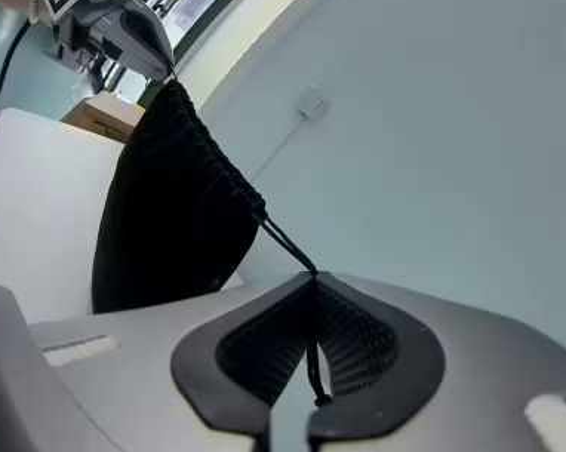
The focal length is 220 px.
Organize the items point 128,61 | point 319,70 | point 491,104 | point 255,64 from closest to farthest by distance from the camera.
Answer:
point 128,61 < point 491,104 < point 319,70 < point 255,64

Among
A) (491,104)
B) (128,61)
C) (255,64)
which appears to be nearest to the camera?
(128,61)

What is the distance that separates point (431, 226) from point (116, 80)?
2959 millimetres

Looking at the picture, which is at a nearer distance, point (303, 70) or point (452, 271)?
point (452, 271)

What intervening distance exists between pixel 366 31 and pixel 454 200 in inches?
24.07

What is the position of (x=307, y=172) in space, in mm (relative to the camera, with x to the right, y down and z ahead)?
(73, -160, 662)

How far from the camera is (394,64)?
1.638 feet

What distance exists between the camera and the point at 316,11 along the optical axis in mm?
566

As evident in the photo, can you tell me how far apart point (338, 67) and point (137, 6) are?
606mm

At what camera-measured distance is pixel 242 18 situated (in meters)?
1.108

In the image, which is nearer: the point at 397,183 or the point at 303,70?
the point at 397,183

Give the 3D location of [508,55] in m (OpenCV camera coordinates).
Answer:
(0.690, -0.465, 0.333)

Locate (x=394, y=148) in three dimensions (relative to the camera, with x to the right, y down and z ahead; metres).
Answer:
(0.313, -0.204, 0.545)

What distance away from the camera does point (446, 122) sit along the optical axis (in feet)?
1.541

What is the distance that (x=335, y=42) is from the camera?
562 mm

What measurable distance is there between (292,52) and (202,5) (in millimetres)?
1550

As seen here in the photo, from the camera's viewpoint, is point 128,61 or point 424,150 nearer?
point 128,61

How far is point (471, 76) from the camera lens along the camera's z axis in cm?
40.7

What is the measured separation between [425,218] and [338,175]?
0.904ft

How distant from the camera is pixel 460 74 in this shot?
1.384ft

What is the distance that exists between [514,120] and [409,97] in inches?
12.95

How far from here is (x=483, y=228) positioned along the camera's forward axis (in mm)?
474

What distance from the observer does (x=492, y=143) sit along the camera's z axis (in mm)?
424
